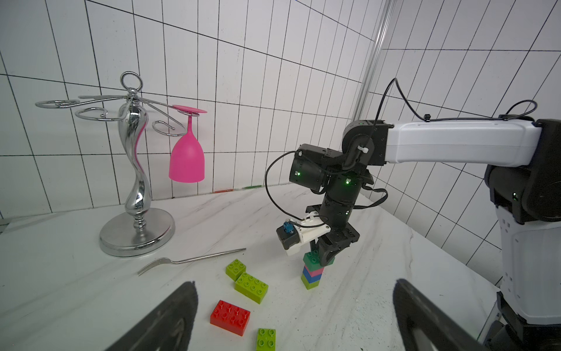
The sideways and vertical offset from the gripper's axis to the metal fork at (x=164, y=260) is 27 centimetres to the left and 26 centimetres down.
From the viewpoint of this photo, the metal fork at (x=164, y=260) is 43 centimetres away.
